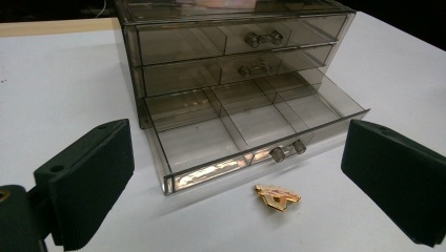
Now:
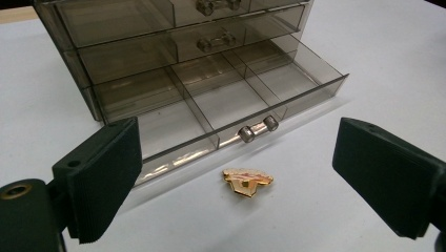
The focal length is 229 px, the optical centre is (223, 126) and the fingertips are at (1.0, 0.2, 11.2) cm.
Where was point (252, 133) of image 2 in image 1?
[283, 154]
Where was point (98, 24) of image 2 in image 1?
[164, 47]
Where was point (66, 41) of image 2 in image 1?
[137, 59]
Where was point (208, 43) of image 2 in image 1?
[249, 70]
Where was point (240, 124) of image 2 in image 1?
[272, 145]
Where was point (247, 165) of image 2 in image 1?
[277, 183]
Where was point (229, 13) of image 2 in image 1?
[271, 46]
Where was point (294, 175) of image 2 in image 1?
[319, 196]
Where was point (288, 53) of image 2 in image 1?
[313, 84]
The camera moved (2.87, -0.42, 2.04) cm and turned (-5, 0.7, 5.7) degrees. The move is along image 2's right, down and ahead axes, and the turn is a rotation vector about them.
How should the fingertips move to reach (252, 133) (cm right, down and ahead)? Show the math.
Match in image 1: (283, 154)
Lens distortion: small
With the camera's turn undone = (283, 154) rotated by (5, -0.7, -5.7) degrees = (281, 128)
Disparity in x = 281 − 252 = 29 px
Pixels from centre = 281 − 223 = 58 px
Depth = (focal length × move right − pixels from centre × move ahead) / disparity = (229 × 2.87 − 58 × 2.04) / 29 = (657.23 − 118.32) / 29 = 538.91 / 29 = 18.6 cm
Right of the camera = (x − centre x) × depth / focal length = (252 − 223) × 18.6 / 229 = 2.4 cm
Down from the camera = (y − centre y) × depth / focal length = (133 − 126) × 18.6 / 229 = 0.6 cm
Offset = (right, down, depth) − fingertips = (2.4, 0.6, 18.6) − (1.0, 0.2, 11.2) = (1.4, 0.4, 7.4) cm
Between the fingers? no
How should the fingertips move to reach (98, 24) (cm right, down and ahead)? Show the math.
Match in image 1: (164, 47)
Lens distortion: small
With the camera's turn undone = (164, 47) rotated by (5, -0.7, -5.7) degrees = (150, 30)
Disparity in x = 150 − 98 = 52 px
Pixels from centre = 150 − 223 = -73 px
Depth = (focal length × move right − pixels from centre × move ahead) / disparity = (229 × 2.87 − (-73) × 2.04) / 52 = (657.23 − (-148.92)) / 52 = 806.15 / 52 = 15.5 cm
Right of the camera = (x − centre x) × depth / focal length = (98 − 223) × 15.5 / 229 = -8.5 cm
Down from the camera = (y − centre y) × depth / focal length = (24 − 126) × 15.5 / 229 = -6.9 cm
Offset = (right, down, depth) − fingertips = (-8.5, -6.9, 15.5) − (1.0, 0.2, 11.2) = (-9.5, -7.1, 4.3) cm
Between the fingers? no
